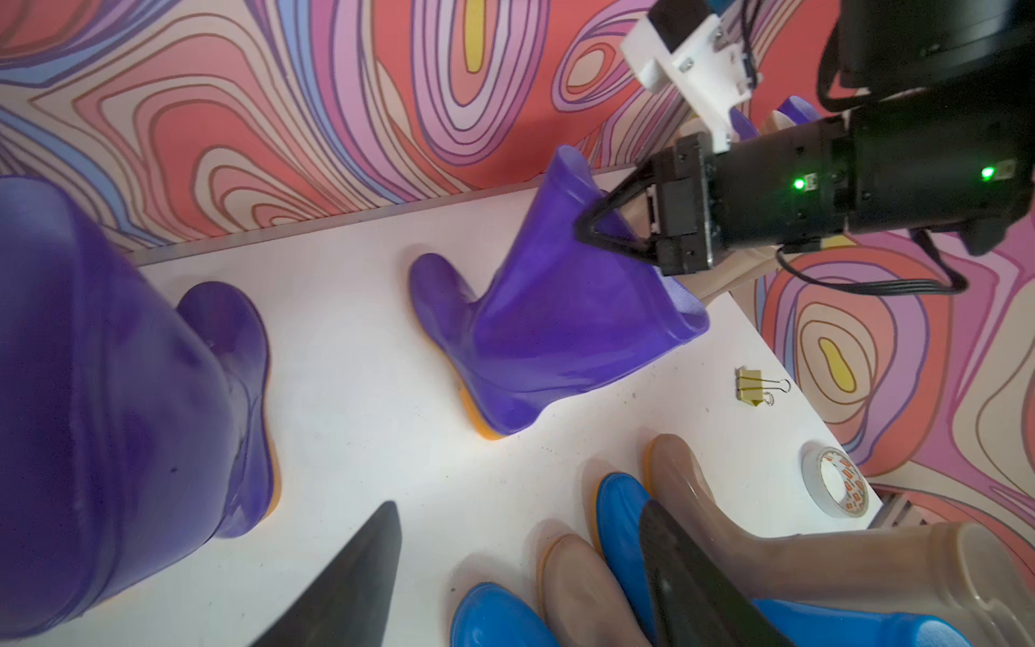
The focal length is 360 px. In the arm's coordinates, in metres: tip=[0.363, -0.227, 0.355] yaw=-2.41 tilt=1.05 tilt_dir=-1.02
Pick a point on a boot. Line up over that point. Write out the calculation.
Boot: pixel (138, 466)
Going straight down, the gripper lands at: (417, 547)
Error right in the image ≈ -0.139 m
Error up in the image ≈ 0.024 m
Image right, in the arm's axes = (cos(yaw), sin(yaw)) = (cos(-2.41), sin(-2.41)) = (-0.744, -0.668)
Image up, in the arm's axes = (-sin(yaw), cos(yaw)) = (0.668, -0.744)
Move = error right · image right + error up · image up = -0.139 · (-0.744, -0.668) + 0.024 · (0.668, -0.744) = (0.119, 0.075) m
Goal = tip + move = (0.363, -0.227) + (0.119, 0.075) = (0.482, -0.152) m
Distance to move = √(0.119² + 0.075²) = 0.141 m
Already lined up (within 0.02 m)? 0.141 ≥ 0.02, so no
